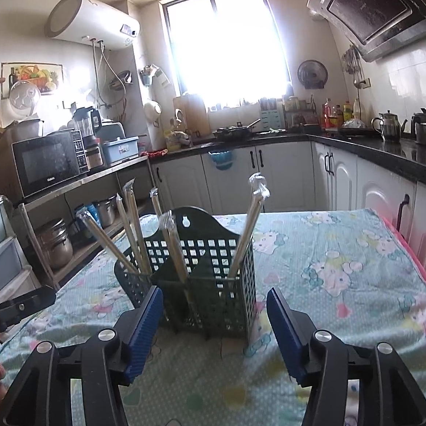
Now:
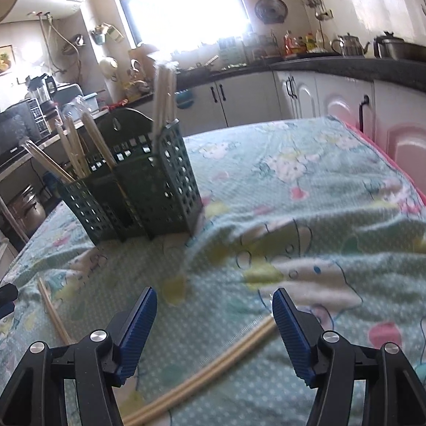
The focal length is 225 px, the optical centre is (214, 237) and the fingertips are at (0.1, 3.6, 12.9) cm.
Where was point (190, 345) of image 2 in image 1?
out of view
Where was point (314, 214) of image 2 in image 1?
[356, 339]
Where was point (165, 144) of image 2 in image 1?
[242, 269]
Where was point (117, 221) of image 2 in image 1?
[174, 316]
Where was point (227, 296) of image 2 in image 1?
[280, 406]
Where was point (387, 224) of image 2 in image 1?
[412, 348]
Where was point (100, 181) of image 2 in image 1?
[167, 284]
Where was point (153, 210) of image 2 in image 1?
[216, 317]
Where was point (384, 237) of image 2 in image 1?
[408, 359]
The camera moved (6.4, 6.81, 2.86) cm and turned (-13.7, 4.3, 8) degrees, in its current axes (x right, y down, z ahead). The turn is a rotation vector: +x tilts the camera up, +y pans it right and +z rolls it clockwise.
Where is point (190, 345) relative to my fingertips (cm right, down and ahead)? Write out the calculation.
Same point in image 1: out of view, so can't triangulate
Depth ≈ 16.1 cm
Right of the camera ≈ -1.9 cm
Down from the camera ≈ 8.5 cm
From the fingertips = (right, down, depth) - fingertips = (-1.9, 8.5, 16.1) - (0.1, 3.6, 12.9) = (-2.0, 4.9, 3.2) cm
Between the fingers? no
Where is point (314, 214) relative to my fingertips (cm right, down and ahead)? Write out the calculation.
Same point in image 1: (356, 339)
Lens distortion: too large to triangulate
Depth ≈ 21.4 cm
Right of the camera ≈ 10.2 cm
Down from the camera ≈ -2.3 cm
From the fingertips = (right, down, depth) - fingertips = (10.2, -2.3, 21.4) - (0.1, 3.6, 12.9) = (10.1, -5.9, 8.5) cm
Between the fingers? no
